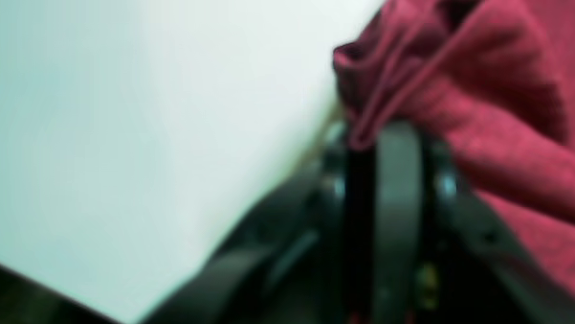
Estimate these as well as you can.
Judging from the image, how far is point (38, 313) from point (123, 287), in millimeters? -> 930 mm
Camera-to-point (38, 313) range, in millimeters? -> 1005 mm
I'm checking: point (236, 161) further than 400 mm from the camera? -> No
